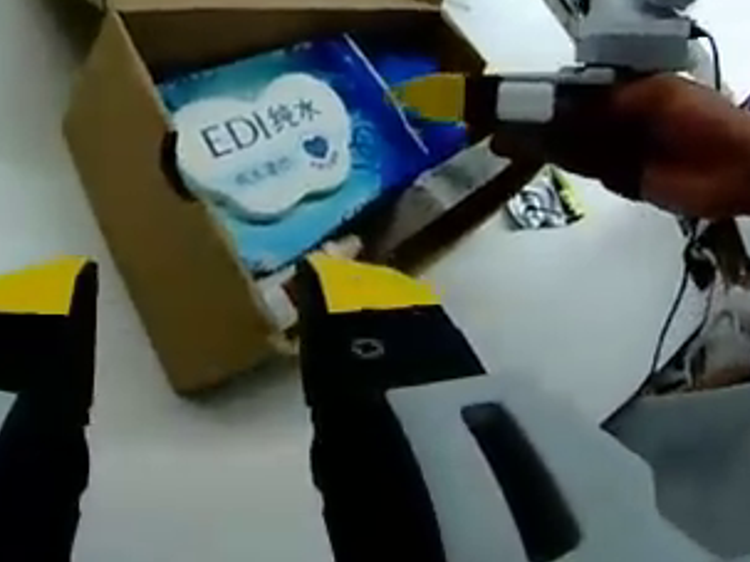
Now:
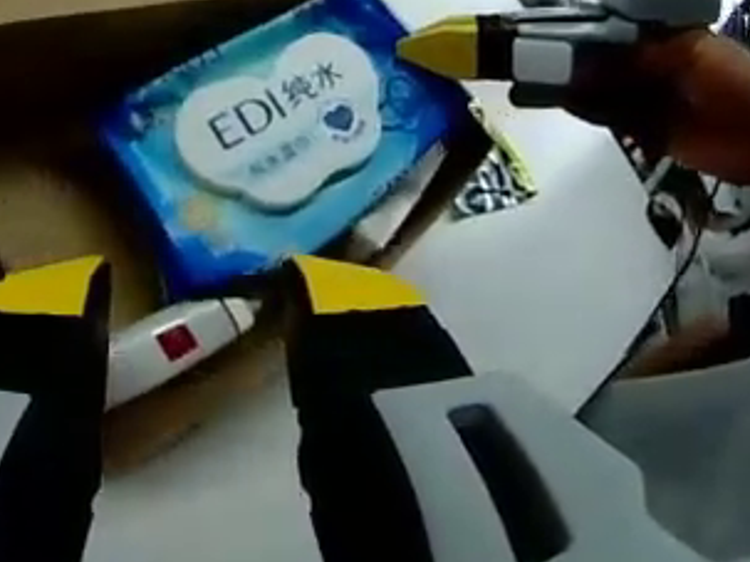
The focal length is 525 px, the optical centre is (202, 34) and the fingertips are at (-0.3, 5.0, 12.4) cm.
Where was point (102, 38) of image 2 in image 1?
[249, 33]
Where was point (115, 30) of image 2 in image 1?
[259, 27]
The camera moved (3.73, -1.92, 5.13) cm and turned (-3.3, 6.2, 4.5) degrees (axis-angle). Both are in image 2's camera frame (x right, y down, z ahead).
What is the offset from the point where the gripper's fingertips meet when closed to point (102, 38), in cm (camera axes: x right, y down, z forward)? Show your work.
Match in image 1: (249, 33)
Lens distortion: small
Corrected for the turn = (249, 33) rotated by (3.3, -6.2, -4.5) degrees = (191, 1)
Disparity in x = 191 − 102 = 89 px
Pixels from centre = 191 − 202 = -11 px
Depth = (focal length × move right − pixels from centre × move ahead) / disparity = (525 × 3.73 − (-11) × 5.13) / 89 = (1958.25 − (-56.43)) / 89 = 2014.68 / 89 = 22.6 cm
Right of the camera = (x − centre x) × depth / focal length = (102 − 202) × 22.6 / 525 = -4.3 cm
Down from the camera = (y − centre y) × depth / focal length = (38 − 34) × 22.6 / 525 = 0.2 cm
From the fingertips = (right, down, depth) − fingertips = (-4.3, 0.2, 22.6) − (-0.3, 5.0, 12.4) = (-4.0, -4.8, 10.2) cm
Would closing now pinch that exact spot? no
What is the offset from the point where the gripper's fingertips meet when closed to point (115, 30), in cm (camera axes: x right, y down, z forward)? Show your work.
Match in image 1: (259, 27)
Lens distortion: small
Corrected for the turn = (259, 27) rotated by (3.3, -6.2, -4.5) degrees = (200, -5)
Disparity in x = 200 − 115 = 85 px
Pixels from centre = 200 − 202 = -2 px
Depth = (focal length × move right − pixels from centre × move ahead) / disparity = (525 × 3.73 − (-2) × 5.13) / 85 = (1958.25 − (-10.26)) / 85 = 1968.51 / 85 = 23.2 cm
Right of the camera = (x − centre x) × depth / focal length = (115 − 202) × 23.2 / 525 = -3.8 cm
Down from the camera = (y − centre y) × depth / focal length = (30 − 34) × 23.2 / 525 = -0.2 cm
From the fingertips = (right, down, depth) − fingertips = (-3.8, -0.2, 23.2) − (-0.3, 5.0, 12.4) = (-3.5, -5.2, 10.8) cm
Would closing now pinch that exact spot? no
